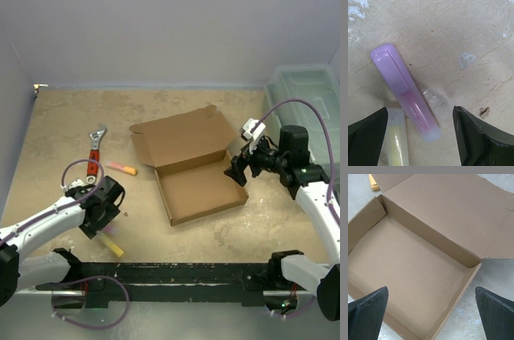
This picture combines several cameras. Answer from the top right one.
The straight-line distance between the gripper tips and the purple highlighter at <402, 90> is 1 inch.
